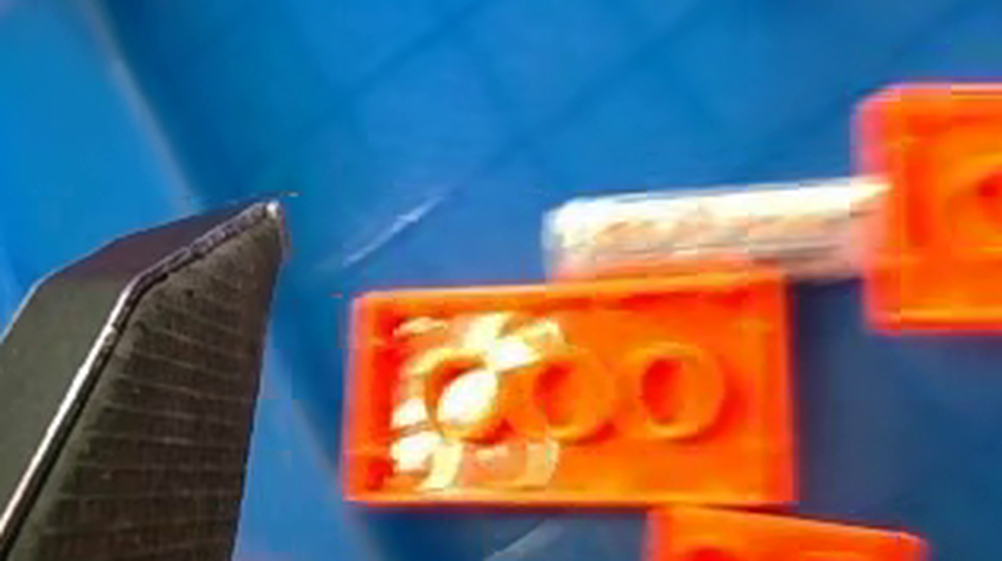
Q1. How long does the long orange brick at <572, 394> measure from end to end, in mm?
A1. 61 mm

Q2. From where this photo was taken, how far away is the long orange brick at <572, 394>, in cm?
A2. 17.1 cm

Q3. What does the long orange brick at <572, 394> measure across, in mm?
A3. 30 mm

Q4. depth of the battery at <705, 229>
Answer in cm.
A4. 17.1 cm

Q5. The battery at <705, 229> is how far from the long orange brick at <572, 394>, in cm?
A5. 2.9 cm

